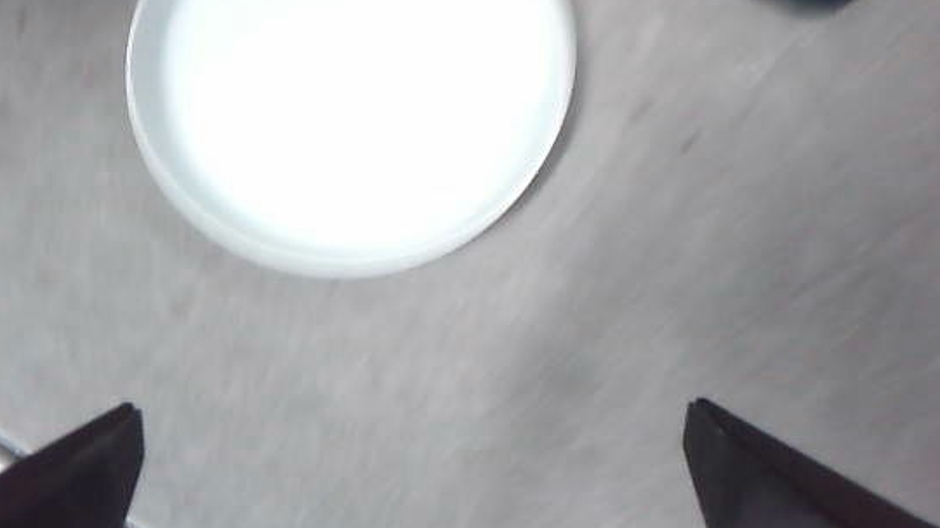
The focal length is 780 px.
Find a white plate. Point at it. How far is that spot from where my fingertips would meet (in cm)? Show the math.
Where the fingertips would meet: pixel (419, 427), depth ≈ 12.3 cm
White plate: pixel (351, 58), depth ≈ 34.3 cm
Forward = object depth − fingertip depth = 34.3 − 12.3 = 22.0 cm
Right of the fingertips ≈ -2.8 cm
Down from the fingertips ≈ -10.9 cm
Distance = √(forward² + right² + down²) = √(22.0² + (-2.8)² + (-10.9)²) = 24.7 cm
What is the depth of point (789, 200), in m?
0.326
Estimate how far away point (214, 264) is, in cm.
32.9
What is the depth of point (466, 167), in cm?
33.1
